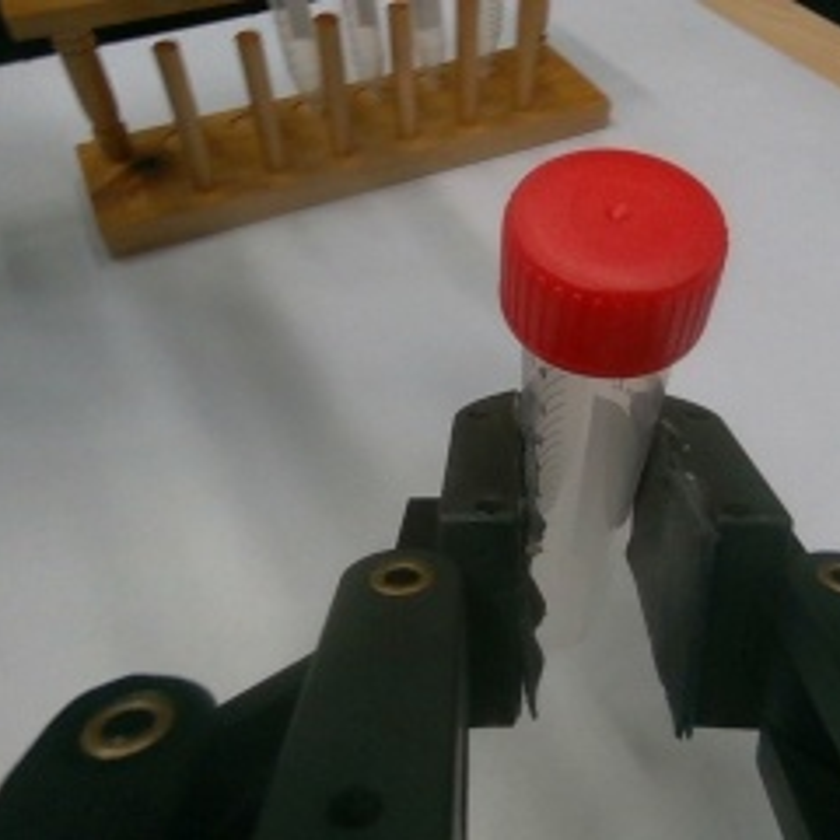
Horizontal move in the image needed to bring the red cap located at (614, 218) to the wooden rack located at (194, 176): left.
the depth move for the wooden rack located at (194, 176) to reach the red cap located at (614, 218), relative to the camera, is closer
